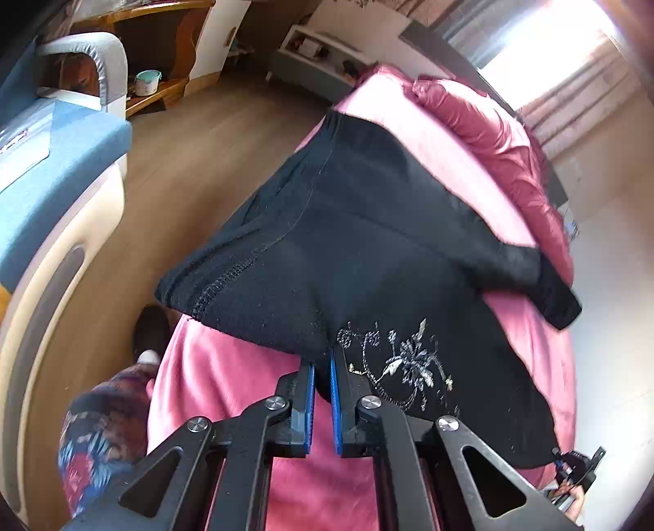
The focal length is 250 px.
Input: the depth at the point at (x=466, y=180)?
Output: About 21.5 inches
Input: From the camera, how far is the point at (x=382, y=143)?
Output: About 11.7 inches
Input: How far are the point at (x=466, y=180) and the point at (x=382, y=143) from each other?
Output: About 15.9 inches
Input: Camera-to-point at (x=293, y=205) range?
Output: About 7.9 inches
Input: Does the point at (x=272, y=301) lie beyond 9 inches of the camera?
Output: No
